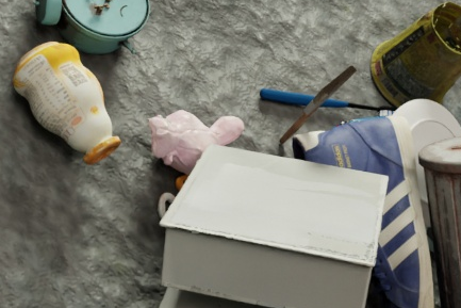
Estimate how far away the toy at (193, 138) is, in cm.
91.2
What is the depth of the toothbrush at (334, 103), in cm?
103.8
